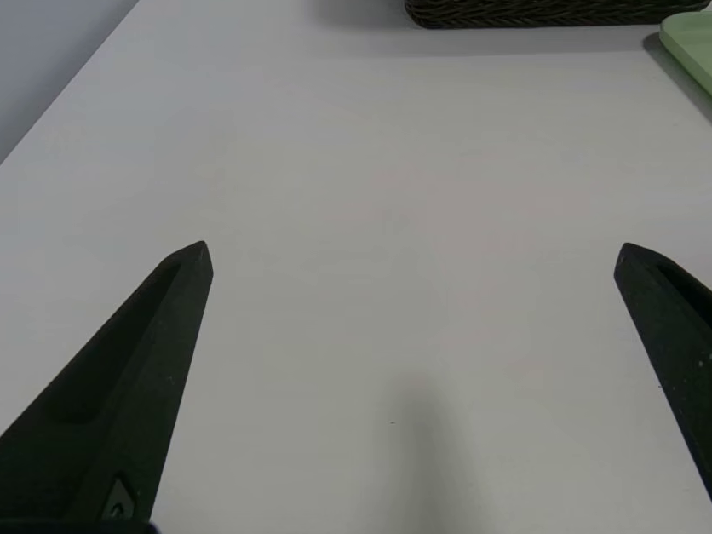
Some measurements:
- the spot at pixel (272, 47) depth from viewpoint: 43.3 cm.
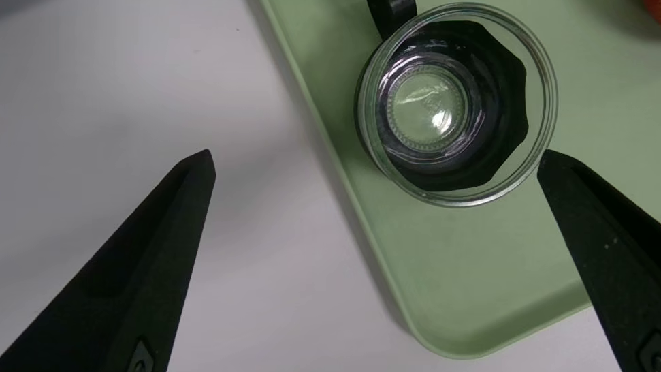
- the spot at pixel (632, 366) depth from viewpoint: 8.4 cm.
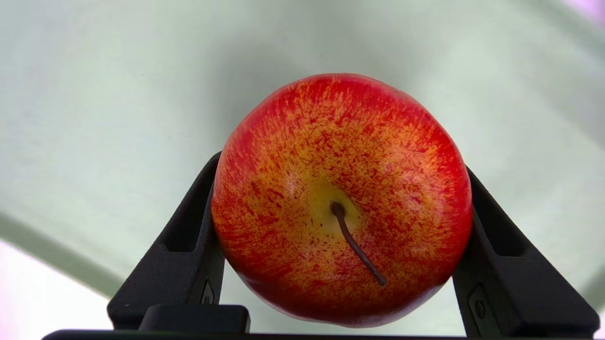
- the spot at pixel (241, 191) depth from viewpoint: 7.7 cm.
